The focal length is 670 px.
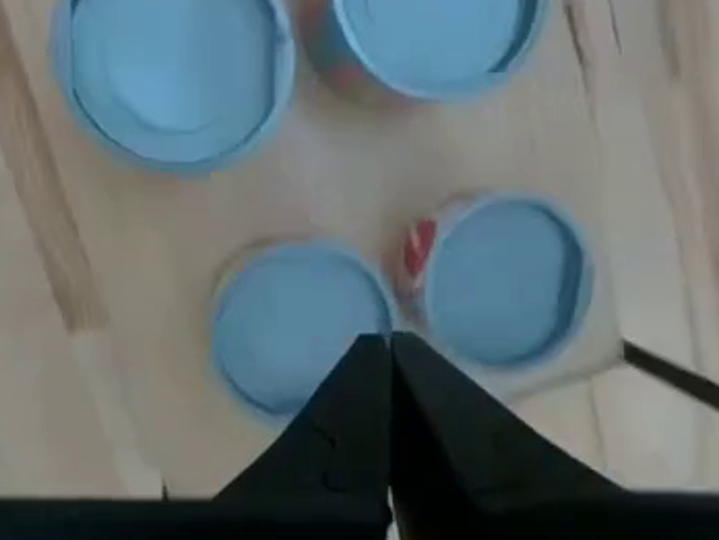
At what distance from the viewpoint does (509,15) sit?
0.21 meters

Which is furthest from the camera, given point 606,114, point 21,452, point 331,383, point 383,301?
point 606,114

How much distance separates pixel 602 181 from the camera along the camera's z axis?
33.2 centimetres

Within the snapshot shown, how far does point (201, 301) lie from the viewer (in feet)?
0.82

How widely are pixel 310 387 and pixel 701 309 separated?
23.0 centimetres

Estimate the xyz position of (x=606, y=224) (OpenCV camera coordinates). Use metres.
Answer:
(0.120, -0.022, 0.337)

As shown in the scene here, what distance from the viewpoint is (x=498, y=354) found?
25.2 cm

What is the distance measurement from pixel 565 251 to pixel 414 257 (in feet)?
0.18

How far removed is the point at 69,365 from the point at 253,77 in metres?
0.17

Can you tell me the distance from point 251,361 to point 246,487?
0.17 m

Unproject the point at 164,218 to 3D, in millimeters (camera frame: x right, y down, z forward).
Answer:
(-72, -19, 243)

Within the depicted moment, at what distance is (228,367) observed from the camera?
0.23 m

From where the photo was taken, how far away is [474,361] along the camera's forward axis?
0.816 ft

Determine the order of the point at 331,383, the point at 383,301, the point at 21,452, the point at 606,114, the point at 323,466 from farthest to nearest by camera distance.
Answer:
the point at 606,114
the point at 21,452
the point at 383,301
the point at 331,383
the point at 323,466

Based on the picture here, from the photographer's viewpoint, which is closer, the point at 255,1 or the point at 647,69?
the point at 255,1

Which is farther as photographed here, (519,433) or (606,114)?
(606,114)

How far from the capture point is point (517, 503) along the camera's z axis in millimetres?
60

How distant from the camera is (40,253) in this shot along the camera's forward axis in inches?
10.78

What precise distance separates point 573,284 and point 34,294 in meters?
0.22

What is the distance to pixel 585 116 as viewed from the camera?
12.71 inches

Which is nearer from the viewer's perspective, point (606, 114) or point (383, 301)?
point (383, 301)

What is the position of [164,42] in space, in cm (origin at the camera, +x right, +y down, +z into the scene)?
(-5.4, -6.2, 18.0)

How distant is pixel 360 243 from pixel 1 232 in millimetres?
148
